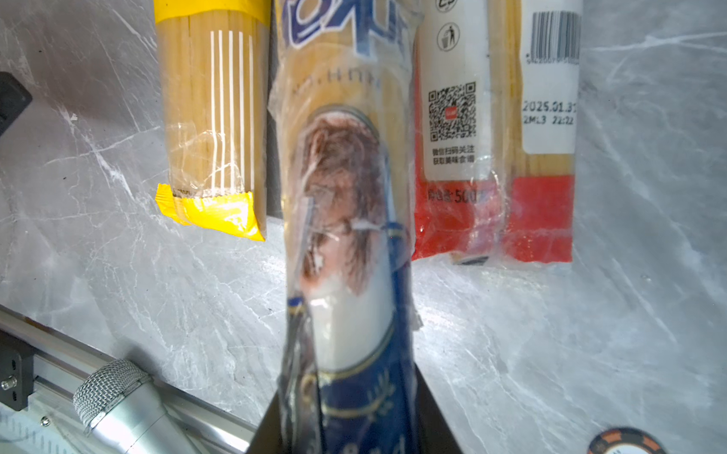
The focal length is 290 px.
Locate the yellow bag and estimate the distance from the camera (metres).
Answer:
[213,95], 0.166 metres

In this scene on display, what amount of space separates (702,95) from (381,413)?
207mm

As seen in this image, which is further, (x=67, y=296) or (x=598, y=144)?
(x=67, y=296)

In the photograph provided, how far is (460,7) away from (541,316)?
0.16m

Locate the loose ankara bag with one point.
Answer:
(345,228)

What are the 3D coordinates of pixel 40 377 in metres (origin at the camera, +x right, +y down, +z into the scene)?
(-0.345, 0.150, 0.311)

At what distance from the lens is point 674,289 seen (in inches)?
6.20

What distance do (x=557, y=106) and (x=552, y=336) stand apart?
123 millimetres

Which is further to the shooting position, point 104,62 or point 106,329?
point 106,329

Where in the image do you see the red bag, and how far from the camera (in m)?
[492, 139], 0.135 m

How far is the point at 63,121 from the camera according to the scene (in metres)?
0.25

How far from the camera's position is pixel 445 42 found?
0.13 m

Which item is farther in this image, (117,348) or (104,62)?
(117,348)

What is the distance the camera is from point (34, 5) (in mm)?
236

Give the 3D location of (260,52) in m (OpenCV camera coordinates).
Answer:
(-0.063, -0.101, 0.172)

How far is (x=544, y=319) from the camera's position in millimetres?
176

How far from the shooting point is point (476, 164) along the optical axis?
0.14 metres

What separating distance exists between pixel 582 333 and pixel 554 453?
7.6 centimetres

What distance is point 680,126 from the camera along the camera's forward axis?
14.5 centimetres

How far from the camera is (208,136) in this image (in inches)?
6.69
